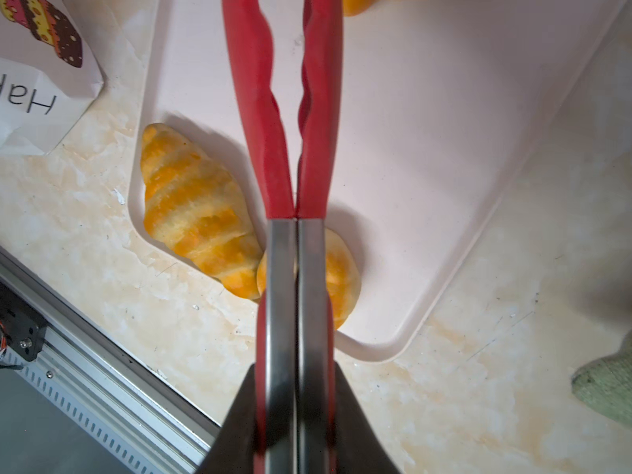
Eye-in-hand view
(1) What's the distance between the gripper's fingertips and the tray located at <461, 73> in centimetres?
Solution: ~19.5 cm
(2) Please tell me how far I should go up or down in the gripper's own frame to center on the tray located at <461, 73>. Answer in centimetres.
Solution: 9.7 cm up
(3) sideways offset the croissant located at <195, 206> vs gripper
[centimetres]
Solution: 7.0 cm to the left
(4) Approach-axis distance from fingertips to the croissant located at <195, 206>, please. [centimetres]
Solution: ~11.4 cm
